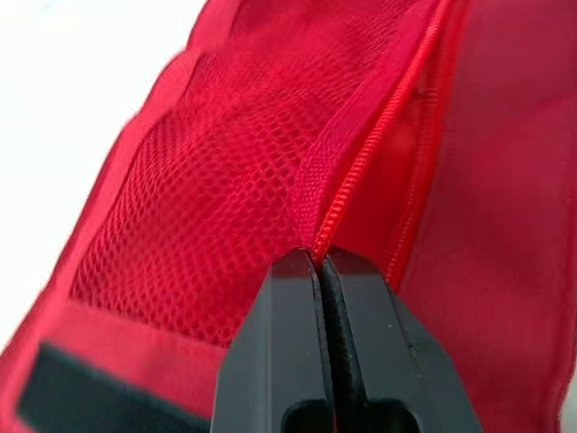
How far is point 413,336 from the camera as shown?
0.217ft

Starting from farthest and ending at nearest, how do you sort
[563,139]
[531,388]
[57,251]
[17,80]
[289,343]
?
[17,80]
[57,251]
[563,139]
[531,388]
[289,343]

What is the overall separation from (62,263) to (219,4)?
12.2 centimetres

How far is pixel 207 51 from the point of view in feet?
0.595

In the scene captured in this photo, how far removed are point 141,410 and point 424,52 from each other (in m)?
0.119

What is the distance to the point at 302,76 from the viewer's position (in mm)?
144

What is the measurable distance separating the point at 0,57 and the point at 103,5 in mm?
93

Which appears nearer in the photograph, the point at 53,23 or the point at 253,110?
the point at 253,110

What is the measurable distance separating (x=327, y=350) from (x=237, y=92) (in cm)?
11.1

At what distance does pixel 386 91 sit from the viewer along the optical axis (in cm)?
11.7

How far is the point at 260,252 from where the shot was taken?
0.112 meters

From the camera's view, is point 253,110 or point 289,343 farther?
point 253,110

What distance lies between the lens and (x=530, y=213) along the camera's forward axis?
0.390 ft

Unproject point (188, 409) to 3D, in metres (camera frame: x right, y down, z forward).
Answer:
(-0.024, 0.046, 0.106)

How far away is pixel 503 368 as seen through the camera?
4.03 inches

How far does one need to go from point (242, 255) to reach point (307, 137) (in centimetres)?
3.7

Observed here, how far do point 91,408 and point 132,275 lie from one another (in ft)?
0.121

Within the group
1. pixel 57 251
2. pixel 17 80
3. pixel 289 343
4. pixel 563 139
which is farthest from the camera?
pixel 17 80

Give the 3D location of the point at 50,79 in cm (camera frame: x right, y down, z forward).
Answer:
(-14.4, -8.3, 26.8)

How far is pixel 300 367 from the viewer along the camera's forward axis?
6.1 cm

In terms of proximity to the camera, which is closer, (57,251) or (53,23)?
(57,251)

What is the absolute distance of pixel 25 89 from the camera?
0.900 feet

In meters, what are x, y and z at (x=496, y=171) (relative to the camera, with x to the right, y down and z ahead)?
(0.056, -0.012, 0.124)
